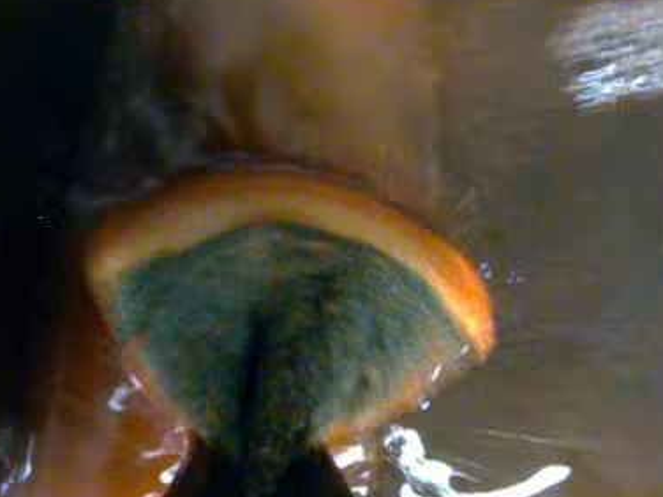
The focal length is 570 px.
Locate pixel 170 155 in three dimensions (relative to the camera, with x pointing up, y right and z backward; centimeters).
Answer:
(1.5, -2.6, -9.1)

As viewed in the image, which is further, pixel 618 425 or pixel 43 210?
pixel 618 425

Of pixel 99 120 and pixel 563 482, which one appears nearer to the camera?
pixel 99 120

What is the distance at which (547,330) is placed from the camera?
4.43 inches

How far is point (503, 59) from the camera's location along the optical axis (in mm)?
99

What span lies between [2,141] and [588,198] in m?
0.101

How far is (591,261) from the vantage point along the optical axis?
11.1 centimetres

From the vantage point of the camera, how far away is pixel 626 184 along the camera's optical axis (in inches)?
4.30

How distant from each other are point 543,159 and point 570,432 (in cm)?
5.5

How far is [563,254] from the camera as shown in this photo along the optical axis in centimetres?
11.0

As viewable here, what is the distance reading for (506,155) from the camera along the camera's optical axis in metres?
0.103

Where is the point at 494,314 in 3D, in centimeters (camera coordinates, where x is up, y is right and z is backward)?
(-1.2, 3.0, -10.9)

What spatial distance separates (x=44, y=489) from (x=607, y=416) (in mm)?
108

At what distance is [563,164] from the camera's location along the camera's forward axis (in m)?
0.106

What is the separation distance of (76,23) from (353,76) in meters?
0.045

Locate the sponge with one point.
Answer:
(281, 333)

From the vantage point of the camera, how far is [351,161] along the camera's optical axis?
0.318 feet
